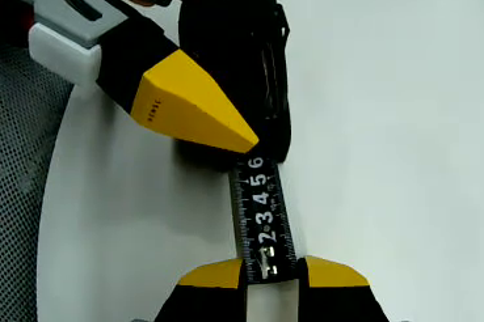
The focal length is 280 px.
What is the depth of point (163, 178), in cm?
15.4
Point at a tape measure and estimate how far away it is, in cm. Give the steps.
Position in the image: (262, 229)
Endpoints: (237, 224), (286, 215)
Span in the image = √((286 - 237)² + (224 - 215)²) = 50 px
Physical span ≈ 2.2 cm
Distance from the camera = focal length × physical span / span in the image = 280 × 2.2 / 50 = 12.3 cm
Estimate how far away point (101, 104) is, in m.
0.189
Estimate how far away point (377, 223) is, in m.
0.134
